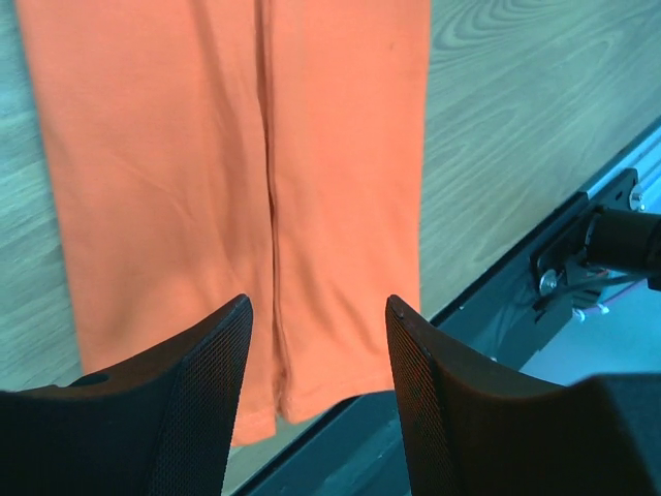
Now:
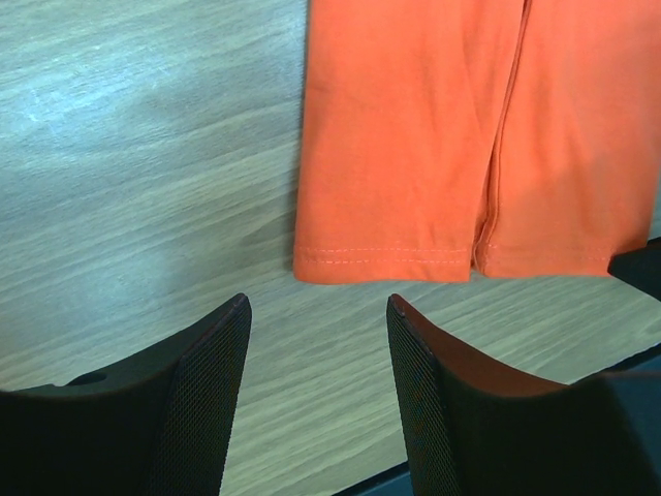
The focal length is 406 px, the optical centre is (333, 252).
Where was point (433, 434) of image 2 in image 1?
on the gripper
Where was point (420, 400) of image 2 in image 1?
on the gripper
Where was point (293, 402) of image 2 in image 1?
hidden
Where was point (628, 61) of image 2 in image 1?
[395, 29]
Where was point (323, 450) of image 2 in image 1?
hidden
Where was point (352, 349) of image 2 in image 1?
hidden
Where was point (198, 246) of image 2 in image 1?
out of view
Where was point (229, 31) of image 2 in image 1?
out of view
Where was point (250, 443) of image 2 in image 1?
hidden
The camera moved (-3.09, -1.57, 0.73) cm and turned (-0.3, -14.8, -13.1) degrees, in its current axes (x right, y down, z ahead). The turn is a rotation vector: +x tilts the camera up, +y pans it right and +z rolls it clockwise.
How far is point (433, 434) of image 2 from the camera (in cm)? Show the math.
Same point in image 1: it moves with the camera, so can't triangulate
Depth ~ 7.9 cm
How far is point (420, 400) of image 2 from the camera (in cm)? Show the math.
Same point in image 1: it moves with the camera, so can't triangulate
Depth ~ 8.9 cm
